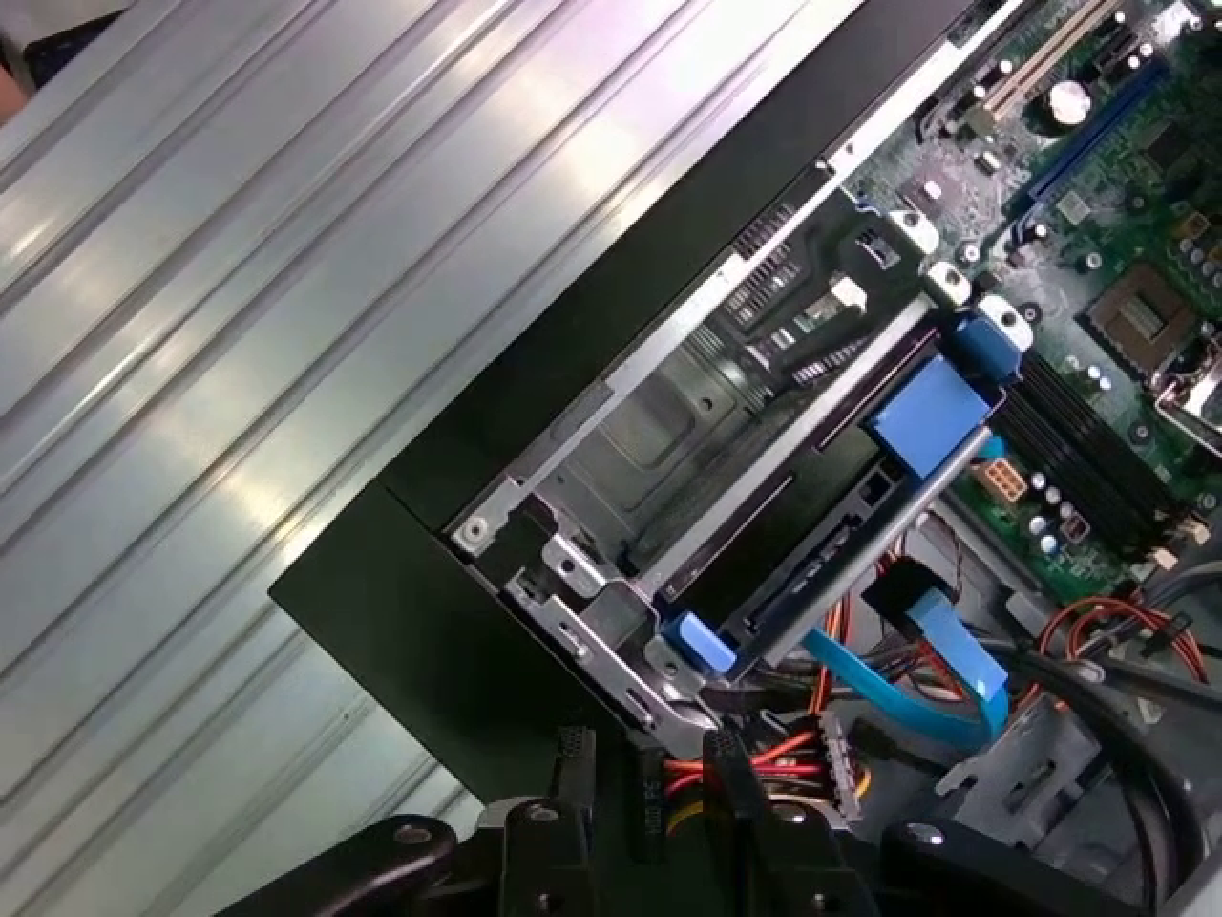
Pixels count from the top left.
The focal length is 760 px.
<question>How much is the width of the processor chip seen at (1142,319)? (Unit: centimeters) Number only.</question>
<answer>4.2</answer>
<question>Estimate the distance between the camera and the motherboard. (Unit: centimeters) Number only.</question>
<answer>34.1</answer>
<question>From the camera, how far is the processor chip seen at (1142,319)? (Unit: centimeters) Number only.</question>
<answer>34.7</answer>
